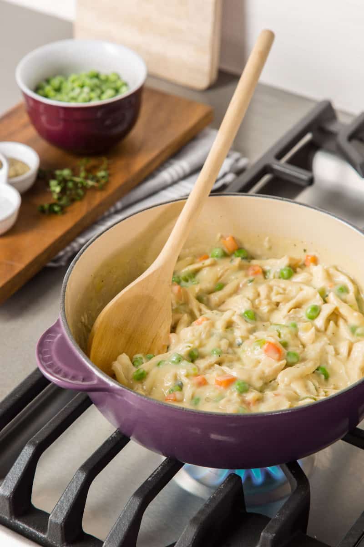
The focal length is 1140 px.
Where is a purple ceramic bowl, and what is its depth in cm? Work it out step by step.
Position in the image: (82, 116)
Endpoints: (15, 75), (139, 110)
Size in the image = √((139 - 15)² + (110 - 75)²) = 129 px
True size ≈ 12.7 cm
Distance = focal length × true size / size in the image = 1140 × 12.7 / 129 = 112.2 cm
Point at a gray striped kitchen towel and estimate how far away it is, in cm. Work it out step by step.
Position in the image: (162, 188)
Endpoints: (49, 263), (232, 150)
Size in the image = √((232 - 49)² + (263 - 150)²) = 215 px
True size ≈ 21.7 cm
Distance = focal length × true size / size in the image = 1140 × 21.7 / 215 = 115.1 cm
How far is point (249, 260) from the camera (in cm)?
99.2
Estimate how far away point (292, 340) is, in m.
0.898
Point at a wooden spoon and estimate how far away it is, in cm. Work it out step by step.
Position in the image: (154, 287)
Endpoints: (107, 369), (271, 33)
Size in the image = √((271 - 107)² + (369 - 33)²) = 374 px
True size ≈ 29.8 cm
Distance = focal length × true size / size in the image = 1140 × 29.8 / 374 = 90.8 cm
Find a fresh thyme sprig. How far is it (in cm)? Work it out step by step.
Position in the image: (73, 183)
Endpoints: (38, 207), (108, 162)
Size in the image = √((108 - 38)² + (207 - 162)²) = 83 px
True size ≈ 8.1 cm
Distance = focal length × true size / size in the image = 1140 × 8.1 / 83 = 111.3 cm
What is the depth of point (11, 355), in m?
0.974
